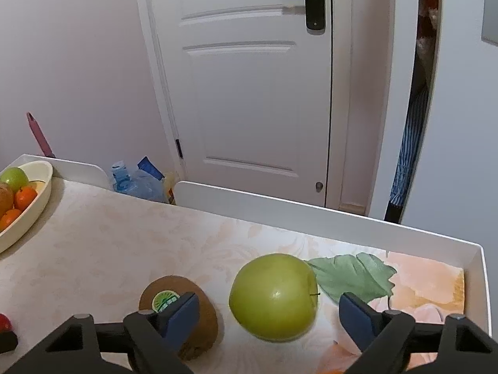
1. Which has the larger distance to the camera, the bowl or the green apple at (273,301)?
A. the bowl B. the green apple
A
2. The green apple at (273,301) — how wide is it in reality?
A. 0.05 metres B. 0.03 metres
A
